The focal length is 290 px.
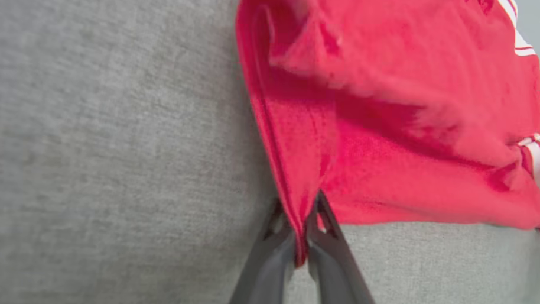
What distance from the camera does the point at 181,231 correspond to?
0.298 ft

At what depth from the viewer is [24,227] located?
0.072 m

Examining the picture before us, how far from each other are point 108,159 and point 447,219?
0.191m

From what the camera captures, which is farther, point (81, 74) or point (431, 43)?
point (431, 43)

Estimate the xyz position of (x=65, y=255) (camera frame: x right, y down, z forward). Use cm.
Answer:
(-5.1, 2.6, 7.6)

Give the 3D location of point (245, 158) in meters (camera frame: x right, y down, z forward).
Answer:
(-0.008, 0.002, 0.106)

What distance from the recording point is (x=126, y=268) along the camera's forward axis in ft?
0.270

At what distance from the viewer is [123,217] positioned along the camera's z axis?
0.274 ft

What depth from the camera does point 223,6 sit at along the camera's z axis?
0.110m

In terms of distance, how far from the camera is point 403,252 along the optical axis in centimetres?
14.9

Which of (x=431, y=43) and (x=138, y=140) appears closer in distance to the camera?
(x=138, y=140)

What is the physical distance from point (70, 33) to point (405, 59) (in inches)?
5.98

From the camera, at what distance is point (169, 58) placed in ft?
0.316

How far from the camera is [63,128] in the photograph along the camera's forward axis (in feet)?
0.260

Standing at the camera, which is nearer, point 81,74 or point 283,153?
point 81,74

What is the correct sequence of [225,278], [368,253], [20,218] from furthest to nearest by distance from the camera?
[368,253], [225,278], [20,218]

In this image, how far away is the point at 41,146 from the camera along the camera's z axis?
76 mm

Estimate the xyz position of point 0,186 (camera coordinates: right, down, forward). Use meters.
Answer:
(-0.062, 0.008, 0.071)

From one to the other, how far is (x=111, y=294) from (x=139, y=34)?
7.5 centimetres

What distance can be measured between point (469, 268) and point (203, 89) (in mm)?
222

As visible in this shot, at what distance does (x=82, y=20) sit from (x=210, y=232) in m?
0.069

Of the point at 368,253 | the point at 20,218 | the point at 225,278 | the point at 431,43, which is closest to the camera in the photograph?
the point at 20,218

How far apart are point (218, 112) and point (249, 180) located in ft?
0.085
